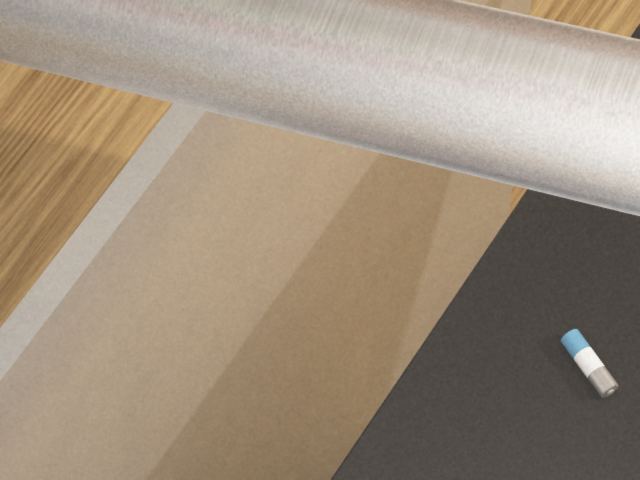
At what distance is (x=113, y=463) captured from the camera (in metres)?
1.58

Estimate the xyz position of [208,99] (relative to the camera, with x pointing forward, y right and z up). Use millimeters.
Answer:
(1009, -49, 62)

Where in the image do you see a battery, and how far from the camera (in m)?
[589,363], 1.562 m

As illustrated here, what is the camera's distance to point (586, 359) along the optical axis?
1563 mm

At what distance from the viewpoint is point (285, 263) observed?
170.7 cm

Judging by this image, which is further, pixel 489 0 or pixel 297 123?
pixel 489 0

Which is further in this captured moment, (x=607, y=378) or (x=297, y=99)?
(x=607, y=378)

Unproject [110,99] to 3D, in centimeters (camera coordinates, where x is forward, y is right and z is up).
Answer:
(252.1, -23.1, 15.5)

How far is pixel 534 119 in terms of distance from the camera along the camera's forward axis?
3.104ft

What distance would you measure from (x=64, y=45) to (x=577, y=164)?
0.787 feet

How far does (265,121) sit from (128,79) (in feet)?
0.21

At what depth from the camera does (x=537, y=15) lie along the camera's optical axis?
2.56 metres

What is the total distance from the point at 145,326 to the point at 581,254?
0.33 metres

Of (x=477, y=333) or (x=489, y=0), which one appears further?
(x=489, y=0)

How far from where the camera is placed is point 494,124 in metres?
0.95

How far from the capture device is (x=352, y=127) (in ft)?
3.23

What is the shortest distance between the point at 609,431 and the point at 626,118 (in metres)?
0.65

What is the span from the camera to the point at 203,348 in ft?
5.35
